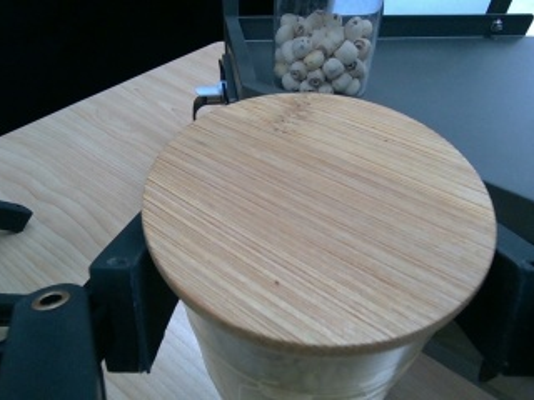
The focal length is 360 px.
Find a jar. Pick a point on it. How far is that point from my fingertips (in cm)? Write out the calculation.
Where the fingertips would meet: pixel (301, 220), depth ~ 11.2 cm
Jar: pixel (312, 250), depth ~ 5.2 cm
Ahead = object depth - fingertip depth = 5.2 - 11.2 = -6.0 cm
Right of the fingertips ~ -0.3 cm
Down from the fingertips ~ 0.1 cm
Straight-line distance = sqrt(ahead**2 + right**2 + down**2) = sqrt((-6.0)**2 + (-0.3)**2 + 0.1**2) = 6.0 cm
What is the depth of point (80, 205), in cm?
33.2
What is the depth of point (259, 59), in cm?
27.0
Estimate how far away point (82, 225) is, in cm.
31.6
